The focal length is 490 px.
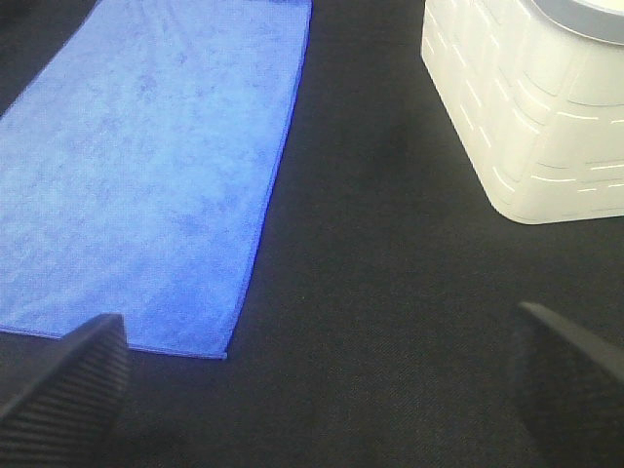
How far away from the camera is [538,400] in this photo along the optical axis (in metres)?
0.106

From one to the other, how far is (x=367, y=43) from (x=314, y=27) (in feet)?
0.244

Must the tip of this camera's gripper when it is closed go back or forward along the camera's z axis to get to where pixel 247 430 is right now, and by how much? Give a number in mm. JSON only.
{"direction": "forward", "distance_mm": 217}

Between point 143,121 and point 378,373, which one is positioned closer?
point 378,373

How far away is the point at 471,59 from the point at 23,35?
0.546m

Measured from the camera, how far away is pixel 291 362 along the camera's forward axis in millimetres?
367

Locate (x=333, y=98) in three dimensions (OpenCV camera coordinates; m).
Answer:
(0.025, -0.134, 0.552)

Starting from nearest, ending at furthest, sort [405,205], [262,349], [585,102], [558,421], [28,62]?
[558,421], [585,102], [262,349], [405,205], [28,62]

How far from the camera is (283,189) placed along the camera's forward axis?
47.0cm

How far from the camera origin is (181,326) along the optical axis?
1.260 feet

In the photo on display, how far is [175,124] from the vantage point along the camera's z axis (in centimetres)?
52.5

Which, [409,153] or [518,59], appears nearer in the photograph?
[518,59]

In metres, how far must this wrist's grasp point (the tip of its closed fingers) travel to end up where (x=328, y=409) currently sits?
0.249

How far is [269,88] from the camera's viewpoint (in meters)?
0.562

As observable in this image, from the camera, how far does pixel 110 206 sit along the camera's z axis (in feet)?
1.496

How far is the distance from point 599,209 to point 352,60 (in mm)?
323

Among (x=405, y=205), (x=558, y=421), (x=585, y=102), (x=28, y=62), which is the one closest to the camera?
(x=558, y=421)

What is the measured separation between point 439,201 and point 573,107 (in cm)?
16.8

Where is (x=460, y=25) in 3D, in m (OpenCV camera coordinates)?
(0.131, -0.170, 0.435)

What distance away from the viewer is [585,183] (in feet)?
1.233

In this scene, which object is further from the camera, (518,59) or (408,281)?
(408,281)

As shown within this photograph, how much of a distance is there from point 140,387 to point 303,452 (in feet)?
0.413

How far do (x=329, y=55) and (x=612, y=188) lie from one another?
1.158 feet

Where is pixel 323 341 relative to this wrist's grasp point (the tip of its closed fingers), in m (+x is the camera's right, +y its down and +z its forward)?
(0.008, 0.065, 0.256)

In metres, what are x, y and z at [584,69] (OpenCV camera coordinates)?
(0.157, -0.085, 0.284)

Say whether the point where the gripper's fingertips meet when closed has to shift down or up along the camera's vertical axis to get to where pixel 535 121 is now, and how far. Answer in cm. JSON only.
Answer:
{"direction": "up", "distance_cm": 9.7}

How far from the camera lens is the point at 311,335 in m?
0.379
